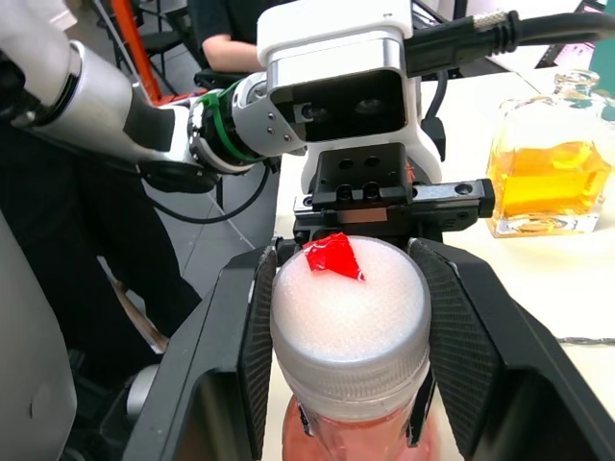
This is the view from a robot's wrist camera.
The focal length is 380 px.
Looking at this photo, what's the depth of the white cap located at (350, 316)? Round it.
8cm
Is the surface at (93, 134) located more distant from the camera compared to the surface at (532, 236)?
No
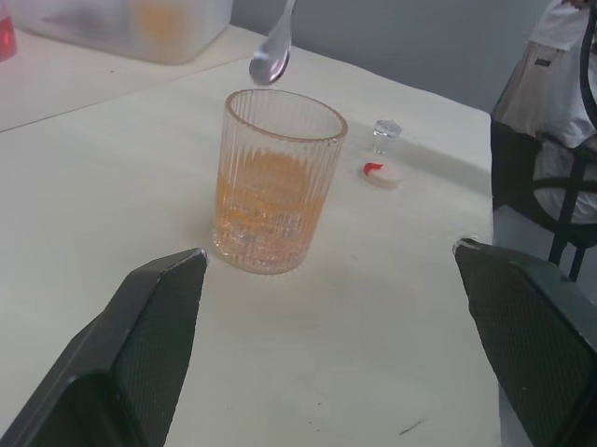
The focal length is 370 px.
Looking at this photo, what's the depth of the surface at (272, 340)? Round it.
19cm
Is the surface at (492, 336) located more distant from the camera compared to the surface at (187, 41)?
No
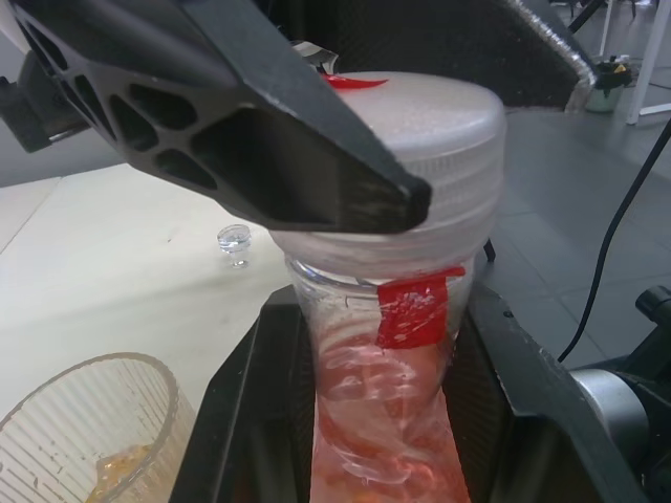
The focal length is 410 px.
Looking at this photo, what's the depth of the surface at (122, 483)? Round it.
13cm
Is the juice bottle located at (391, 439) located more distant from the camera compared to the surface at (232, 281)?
No
